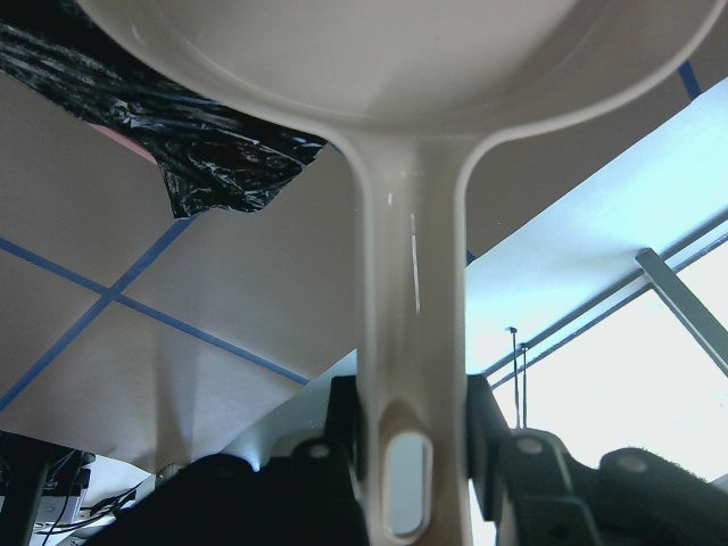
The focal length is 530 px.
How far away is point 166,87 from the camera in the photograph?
0.26 m

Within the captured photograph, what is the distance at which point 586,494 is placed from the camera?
8.6 centimetres

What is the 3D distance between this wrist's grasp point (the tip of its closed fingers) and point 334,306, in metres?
0.38

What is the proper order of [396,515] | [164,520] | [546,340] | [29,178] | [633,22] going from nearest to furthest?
[164,520] < [396,515] < [633,22] < [29,178] < [546,340]

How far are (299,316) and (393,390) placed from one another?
0.40m

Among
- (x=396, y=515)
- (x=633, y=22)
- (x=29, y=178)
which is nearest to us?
(x=396, y=515)

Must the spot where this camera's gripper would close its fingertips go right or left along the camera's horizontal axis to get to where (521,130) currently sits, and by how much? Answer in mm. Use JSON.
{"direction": "right", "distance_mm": 33}

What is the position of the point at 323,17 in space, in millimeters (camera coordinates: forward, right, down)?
(192, -18, -92)

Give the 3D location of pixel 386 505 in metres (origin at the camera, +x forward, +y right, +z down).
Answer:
(0.142, 0.003, 0.062)

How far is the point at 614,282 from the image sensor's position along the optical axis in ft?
6.20

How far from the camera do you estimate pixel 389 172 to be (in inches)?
6.03

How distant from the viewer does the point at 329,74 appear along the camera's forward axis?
0.20 m

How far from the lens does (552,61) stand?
0.21 m

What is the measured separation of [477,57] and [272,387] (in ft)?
1.57

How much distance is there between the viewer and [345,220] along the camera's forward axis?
1.525 ft

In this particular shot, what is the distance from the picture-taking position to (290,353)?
1.866 ft

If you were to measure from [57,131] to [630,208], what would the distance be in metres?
1.64

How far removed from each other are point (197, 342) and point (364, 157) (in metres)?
0.43

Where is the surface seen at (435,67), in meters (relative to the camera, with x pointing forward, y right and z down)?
(0.203, 0.024, -0.078)

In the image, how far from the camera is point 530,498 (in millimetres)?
86

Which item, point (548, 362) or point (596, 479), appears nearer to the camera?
point (596, 479)

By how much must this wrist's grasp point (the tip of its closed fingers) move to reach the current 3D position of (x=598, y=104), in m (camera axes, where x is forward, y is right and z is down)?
(0.003, 0.057, -0.090)

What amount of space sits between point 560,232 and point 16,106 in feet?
5.05

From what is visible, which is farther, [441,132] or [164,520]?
[441,132]

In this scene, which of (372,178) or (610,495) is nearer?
(610,495)

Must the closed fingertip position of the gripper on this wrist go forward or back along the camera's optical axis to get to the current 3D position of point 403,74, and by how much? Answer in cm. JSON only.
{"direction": "forward", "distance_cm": 4.3}

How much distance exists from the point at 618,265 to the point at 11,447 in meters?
1.76
